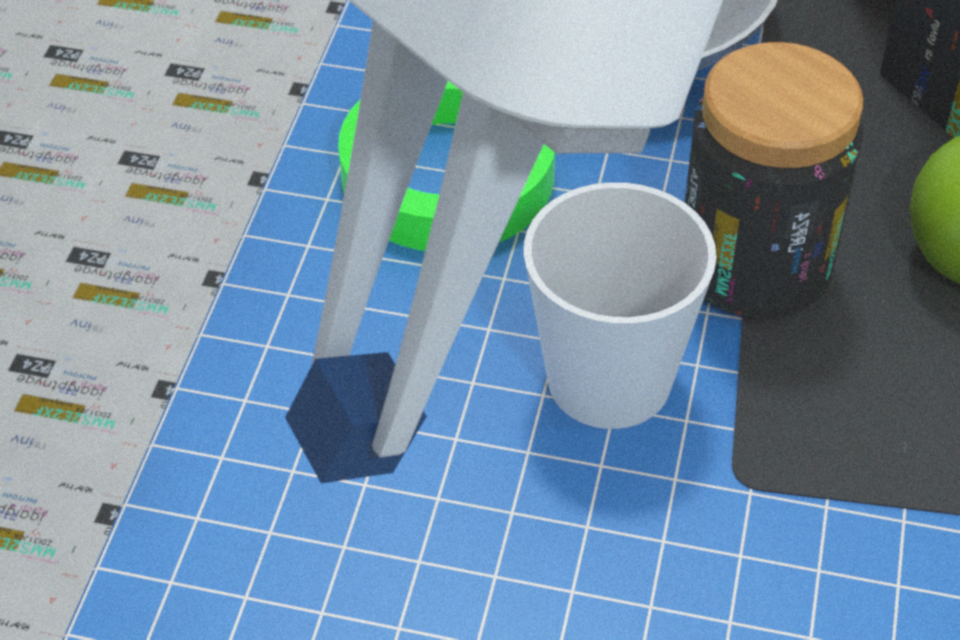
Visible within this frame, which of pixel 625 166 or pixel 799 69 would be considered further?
pixel 625 166

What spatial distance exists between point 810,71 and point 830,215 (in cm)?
6.3

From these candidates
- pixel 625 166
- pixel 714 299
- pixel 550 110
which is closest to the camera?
pixel 550 110

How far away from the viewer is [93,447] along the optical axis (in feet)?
5.77

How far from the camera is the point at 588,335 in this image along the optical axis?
695 mm

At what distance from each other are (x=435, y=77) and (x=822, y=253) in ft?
1.38

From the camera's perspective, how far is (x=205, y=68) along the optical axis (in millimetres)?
2141

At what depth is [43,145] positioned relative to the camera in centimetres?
205.2

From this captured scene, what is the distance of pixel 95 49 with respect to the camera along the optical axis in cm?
216.6

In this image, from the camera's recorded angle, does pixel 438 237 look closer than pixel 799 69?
Yes

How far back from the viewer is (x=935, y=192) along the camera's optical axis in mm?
772

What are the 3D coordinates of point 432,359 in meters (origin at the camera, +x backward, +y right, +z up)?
(-0.380, -0.011, -0.009)

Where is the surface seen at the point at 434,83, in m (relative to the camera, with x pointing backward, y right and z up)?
(-0.380, -0.010, 0.053)

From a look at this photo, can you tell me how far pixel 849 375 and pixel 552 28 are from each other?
493 mm

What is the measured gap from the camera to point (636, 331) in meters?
0.69

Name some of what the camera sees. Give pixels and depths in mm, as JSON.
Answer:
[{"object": "cup", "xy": [616, 276], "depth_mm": 764}]

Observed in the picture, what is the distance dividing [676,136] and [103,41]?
1447mm

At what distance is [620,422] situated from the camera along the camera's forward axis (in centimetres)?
75.1
